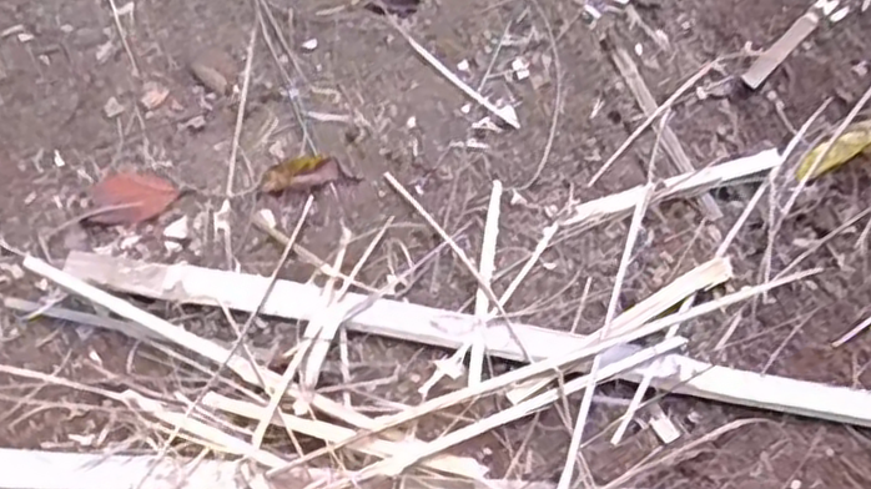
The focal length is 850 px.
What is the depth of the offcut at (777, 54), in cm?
108.1
